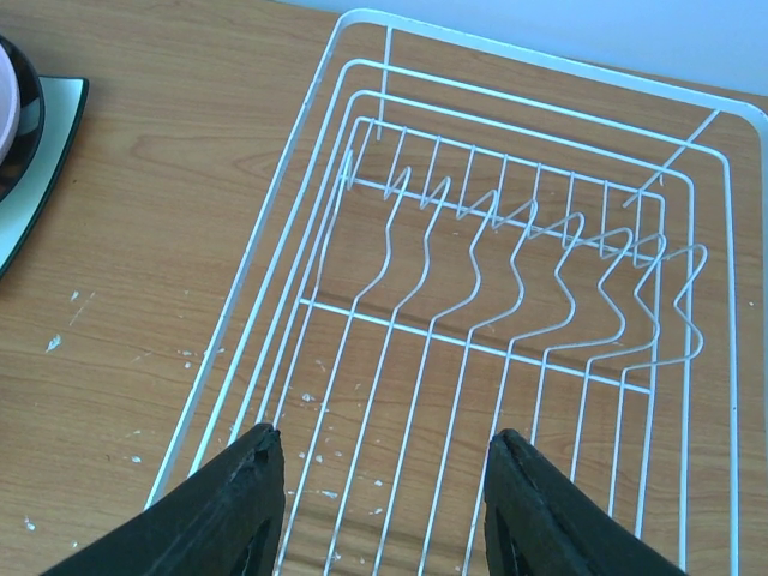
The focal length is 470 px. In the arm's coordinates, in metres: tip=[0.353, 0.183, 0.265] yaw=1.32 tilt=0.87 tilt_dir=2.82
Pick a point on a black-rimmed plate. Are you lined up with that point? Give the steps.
Black-rimmed plate: pixel (27, 114)
Where the gripper would land if it went straight down: (363, 465)
Error right in the image ≈ -0.259 m
Error up in the image ≈ 0.244 m
Image right, in the arm's axes = (cos(yaw), sin(yaw)) = (cos(1.32), sin(1.32)) = (0.248, 0.969)
Image up, in the arm's axes = (-sin(yaw), cos(yaw)) = (-0.969, 0.248)
Move = error right · image right + error up · image up = -0.259 · (0.248, 0.969) + 0.244 · (-0.969, 0.248) = (-0.301, -0.190) m
Goal = tip + move = (0.353, 0.183) + (-0.301, -0.190) = (0.052, -0.007) m
Length of the move = √((-0.301)² + (-0.190)²) = 0.356 m
Lined up (within 0.02 m)? 0.356 ≥ 0.02, so no
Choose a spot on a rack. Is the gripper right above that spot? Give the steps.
Rack: pixel (504, 222)
Where the gripper would land if it went straight down: (363, 465)
Error right in the image ≈ 0.119 m
Error up in the image ≈ 0.197 m
Image right, in the arm's axes = (cos(yaw), sin(yaw)) = (cos(1.32), sin(1.32)) = (0.248, 0.969)
Image up, in the arm's axes = (-sin(yaw), cos(yaw)) = (-0.969, 0.248)
Move = error right · image right + error up · image up = 0.119 · (0.248, 0.969) + 0.197 · (-0.969, 0.248) = (-0.161, 0.164) m
Goal = tip + move = (0.353, 0.183) + (-0.161, 0.164) = (0.192, 0.347) m
Length of the move = √((-0.161)² + 0.164²) = 0.230 m
Lined up (within 0.02 m)? 0.230 ≥ 0.02, so no
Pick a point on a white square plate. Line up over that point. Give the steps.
White square plate: pixel (30, 198)
Where the gripper would land if it went straight down: (363, 465)
Error right in the image ≈ -0.264 m
Error up in the image ≈ 0.193 m
Image right, in the arm's axes = (cos(yaw), sin(yaw)) = (cos(1.32), sin(1.32)) = (0.248, 0.969)
Image up, in the arm's axes = (-sin(yaw), cos(yaw)) = (-0.969, 0.248)
Move = error right · image right + error up · image up = -0.264 · (0.248, 0.969) + 0.193 · (-0.969, 0.248) = (-0.252, -0.208) m
Goal = tip + move = (0.353, 0.183) + (-0.252, -0.208) = (0.101, -0.025) m
Length of the move = √((-0.252)² + (-0.208)²) = 0.327 m
Lined up already (within 0.02 m)? 0.327 ≥ 0.02, so no
